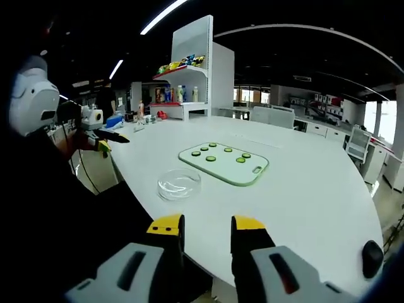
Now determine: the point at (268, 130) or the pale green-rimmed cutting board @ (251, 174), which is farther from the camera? The point at (268, 130)
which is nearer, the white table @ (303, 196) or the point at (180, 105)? The white table @ (303, 196)
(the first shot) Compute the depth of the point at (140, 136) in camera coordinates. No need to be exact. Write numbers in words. Seven hundred thirty-five millimetres
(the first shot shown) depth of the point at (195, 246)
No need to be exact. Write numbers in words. One hundred seventy-two millimetres
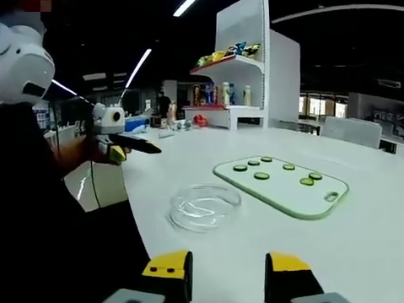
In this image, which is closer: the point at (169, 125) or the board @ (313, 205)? The board @ (313, 205)
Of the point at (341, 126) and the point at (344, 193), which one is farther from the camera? The point at (341, 126)
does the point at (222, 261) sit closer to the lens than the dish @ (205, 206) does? Yep
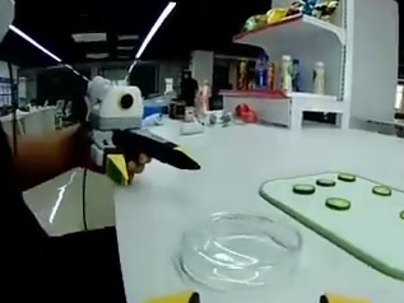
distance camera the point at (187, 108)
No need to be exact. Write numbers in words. One thousand four hundred forty-seven millimetres
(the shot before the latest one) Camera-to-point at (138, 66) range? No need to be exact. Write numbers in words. Five thousand two hundred forty-three millimetres
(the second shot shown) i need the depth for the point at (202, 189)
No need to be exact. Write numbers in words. Three hundred thirty-eight millimetres
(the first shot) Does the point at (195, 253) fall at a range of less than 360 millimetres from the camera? Yep
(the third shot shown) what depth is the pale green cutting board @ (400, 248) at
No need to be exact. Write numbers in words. One hundred ninety-five millimetres
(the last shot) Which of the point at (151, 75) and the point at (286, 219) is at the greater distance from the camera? The point at (151, 75)
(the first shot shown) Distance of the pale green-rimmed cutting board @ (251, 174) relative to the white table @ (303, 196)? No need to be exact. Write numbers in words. One hundred sixty millimetres
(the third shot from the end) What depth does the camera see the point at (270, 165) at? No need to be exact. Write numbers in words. Four hundred eighteen millimetres
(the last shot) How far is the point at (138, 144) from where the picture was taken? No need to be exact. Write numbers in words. Four hundred nine millimetres
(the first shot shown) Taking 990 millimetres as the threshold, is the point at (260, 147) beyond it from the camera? Nope
